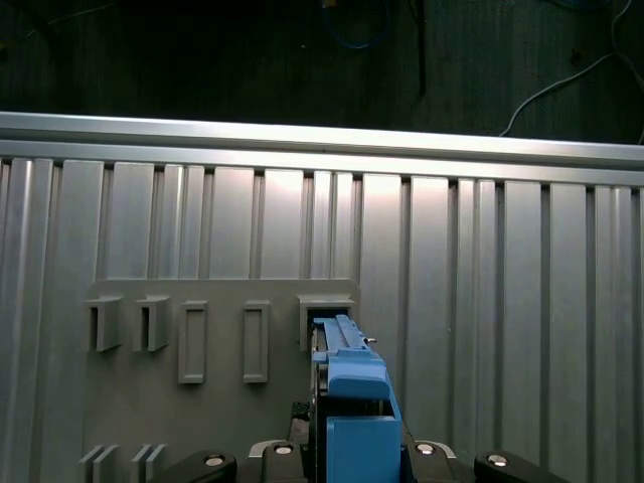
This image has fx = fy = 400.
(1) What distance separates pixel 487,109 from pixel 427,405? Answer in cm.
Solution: 112.0 cm
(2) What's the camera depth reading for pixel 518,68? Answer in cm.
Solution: 121.8 cm
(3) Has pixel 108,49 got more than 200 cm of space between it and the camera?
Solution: no
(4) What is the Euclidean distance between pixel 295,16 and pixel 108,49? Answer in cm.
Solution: 55.8 cm
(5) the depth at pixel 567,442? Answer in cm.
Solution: 32.1 cm
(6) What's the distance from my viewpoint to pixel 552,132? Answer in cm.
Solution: 121.2 cm
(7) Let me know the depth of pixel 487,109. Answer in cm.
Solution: 120.2 cm
